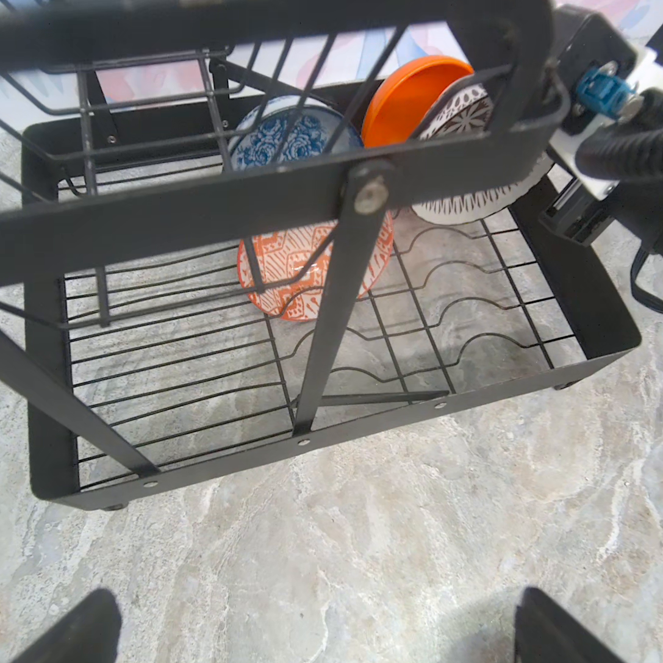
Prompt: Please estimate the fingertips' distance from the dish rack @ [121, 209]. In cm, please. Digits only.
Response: 9.1

